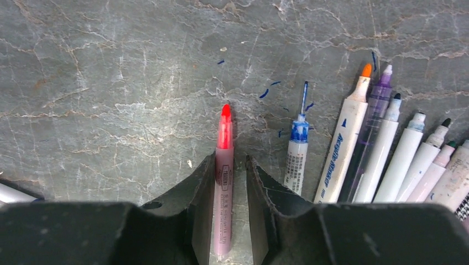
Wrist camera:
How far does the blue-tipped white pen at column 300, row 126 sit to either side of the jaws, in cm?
The lateral move that lines the hand up with the blue-tipped white pen at column 300, row 126 is 4.0cm to the right.

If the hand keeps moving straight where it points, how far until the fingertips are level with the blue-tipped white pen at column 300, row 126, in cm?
Ignoring sideways offset, the blue-tipped white pen at column 300, row 126 is ahead of the fingertips along the tool axis by 0.8cm.

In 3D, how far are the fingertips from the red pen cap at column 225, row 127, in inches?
Right now, the red pen cap at column 225, row 127 is 0.9in from the gripper tips.

